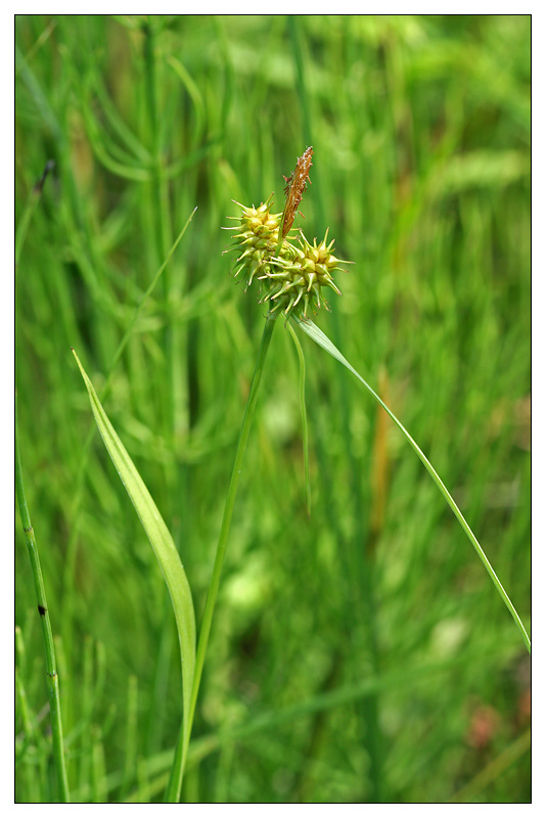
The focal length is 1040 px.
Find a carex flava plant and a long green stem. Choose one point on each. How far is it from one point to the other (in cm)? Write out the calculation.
Carex flava plant: at (297, 301), depth ≈ 15.0 cm
Long green stem: at (218, 572), depth ≈ 16.6 cm
Gap in the image plane ≈ 4.3 cm
Depth gap = 16.6 - 15.0 = 1.6 cm
Straight-line distance = sqrt(gap in the image plane^2 + depth gap^2) = sqrt(4.3^2 + 1.6^2) = 4.6 cm
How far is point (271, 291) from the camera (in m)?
0.15
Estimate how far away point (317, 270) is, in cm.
15.4
